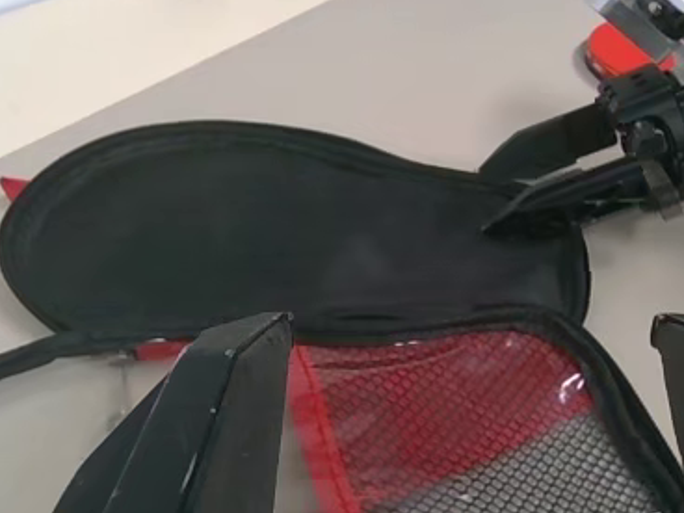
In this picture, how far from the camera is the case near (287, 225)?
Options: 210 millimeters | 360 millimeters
360 millimeters
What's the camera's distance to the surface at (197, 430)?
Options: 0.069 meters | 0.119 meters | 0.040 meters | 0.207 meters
0.069 meters
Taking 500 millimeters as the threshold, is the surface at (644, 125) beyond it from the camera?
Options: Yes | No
No
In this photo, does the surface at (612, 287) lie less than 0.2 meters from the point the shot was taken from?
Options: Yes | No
No
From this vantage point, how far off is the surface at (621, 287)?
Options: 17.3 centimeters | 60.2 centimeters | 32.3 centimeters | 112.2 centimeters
32.3 centimeters
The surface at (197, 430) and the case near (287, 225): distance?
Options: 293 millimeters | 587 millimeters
293 millimeters
